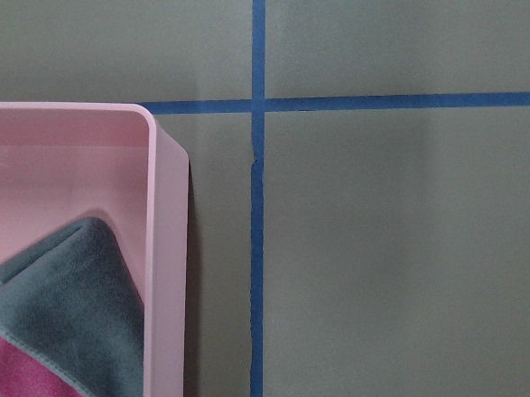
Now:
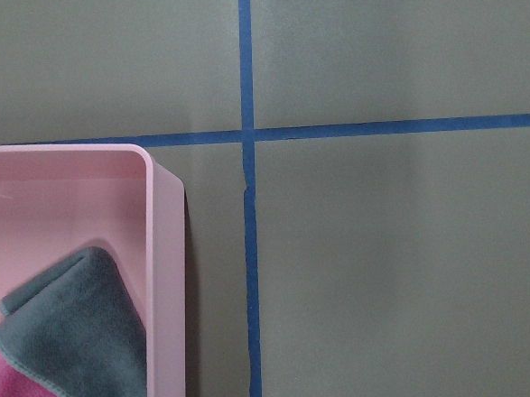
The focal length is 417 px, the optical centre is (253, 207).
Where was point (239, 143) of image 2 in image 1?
[249, 114]
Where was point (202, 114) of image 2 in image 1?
[210, 81]
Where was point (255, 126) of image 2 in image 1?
[266, 96]
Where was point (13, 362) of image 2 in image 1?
[5, 333]
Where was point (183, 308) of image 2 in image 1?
[184, 284]
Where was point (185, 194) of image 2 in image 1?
[190, 165]
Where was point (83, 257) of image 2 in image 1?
[81, 227]
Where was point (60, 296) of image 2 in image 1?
[55, 266]
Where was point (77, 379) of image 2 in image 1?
[71, 353]
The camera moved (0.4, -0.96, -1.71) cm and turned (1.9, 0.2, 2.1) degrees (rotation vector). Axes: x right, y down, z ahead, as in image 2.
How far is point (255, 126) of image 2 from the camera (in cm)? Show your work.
In image 1: (266, 96)
Lens distortion: small
Corrected for the turn = (266, 96) rotated by (-1.9, -0.2, -2.1) degrees = (261, 110)
Shift in y = 110 - 126 = -16 px
Pixels from centre = 110 - 207 = -97 px
Depth = (focal length * move down - pixels from centre * move ahead) / shift = (417 * (-0.96) - (-97) * (-1.71)) / (-16) = (-400.32 - 165.87) / (-16) = -566.19 / (-16) = 35.4 cm
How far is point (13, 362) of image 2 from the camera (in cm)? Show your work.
In image 1: (5, 333)
Lens distortion: small
Corrected for the turn = (5, 333) rotated by (-1.9, -0.2, -2.1) degrees = (5, 358)
Shift in x = 5 - 13 = -8 px, too small to triangulate
Depth ≈ 30.7 cm
